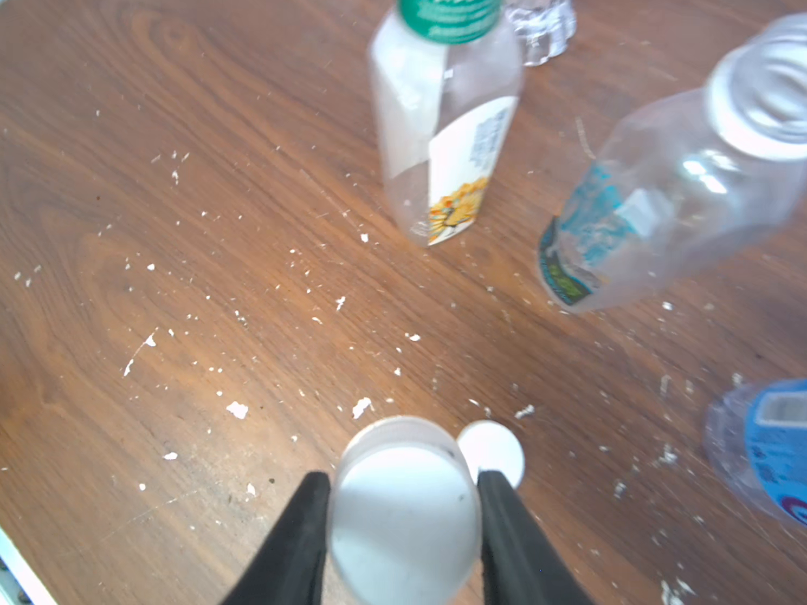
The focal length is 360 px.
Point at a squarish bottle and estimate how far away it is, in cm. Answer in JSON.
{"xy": [697, 179], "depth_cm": 13.5}
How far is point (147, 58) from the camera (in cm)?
34.4
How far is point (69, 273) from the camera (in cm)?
28.1
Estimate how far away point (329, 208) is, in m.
0.291
